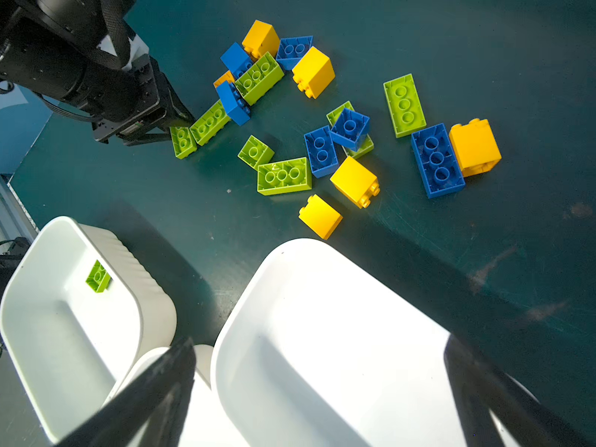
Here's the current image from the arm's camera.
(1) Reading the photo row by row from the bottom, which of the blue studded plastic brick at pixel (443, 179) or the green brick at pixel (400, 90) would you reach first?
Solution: the blue studded plastic brick
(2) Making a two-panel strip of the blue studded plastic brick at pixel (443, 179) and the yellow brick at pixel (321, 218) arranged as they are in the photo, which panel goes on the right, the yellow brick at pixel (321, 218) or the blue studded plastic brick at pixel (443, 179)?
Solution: the blue studded plastic brick
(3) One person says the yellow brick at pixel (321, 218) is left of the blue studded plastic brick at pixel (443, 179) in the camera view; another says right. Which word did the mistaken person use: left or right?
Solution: right
